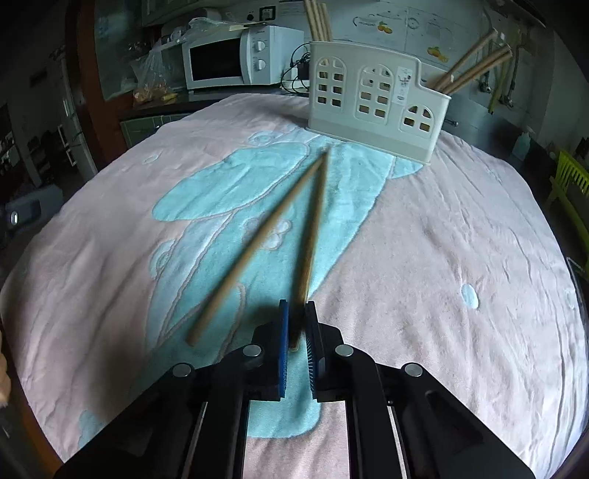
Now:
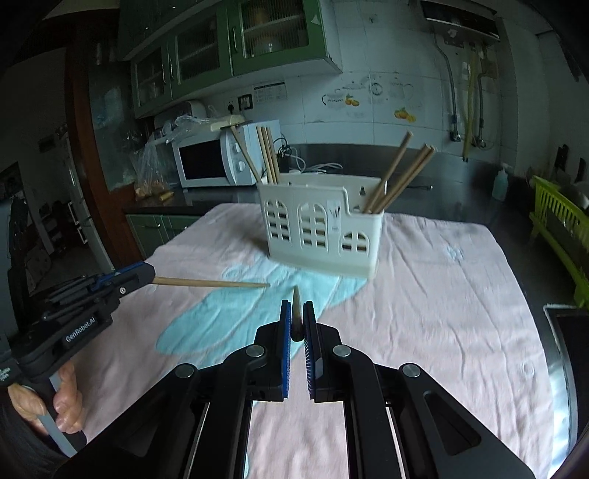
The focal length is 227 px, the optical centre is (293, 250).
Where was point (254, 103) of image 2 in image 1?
[278, 15]
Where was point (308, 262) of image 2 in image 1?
[358, 135]
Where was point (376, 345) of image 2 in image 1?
[454, 224]
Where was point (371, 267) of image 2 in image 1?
[429, 151]
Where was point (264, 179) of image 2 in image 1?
[317, 43]
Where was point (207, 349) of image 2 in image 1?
[233, 209]
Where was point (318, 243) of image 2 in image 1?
[377, 112]
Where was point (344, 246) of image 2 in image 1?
[406, 120]
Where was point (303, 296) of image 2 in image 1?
[359, 162]
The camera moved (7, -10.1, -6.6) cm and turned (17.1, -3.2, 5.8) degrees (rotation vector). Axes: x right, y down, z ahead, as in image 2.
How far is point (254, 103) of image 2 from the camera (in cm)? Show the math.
Match in image 1: (278, 15)
Lens distortion: too large to triangulate
Estimated depth ≈ 98.3 cm
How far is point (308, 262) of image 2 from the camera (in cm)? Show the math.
Match in image 1: (358, 135)
Lens distortion: too large to triangulate
Estimated depth ≈ 37.0 cm
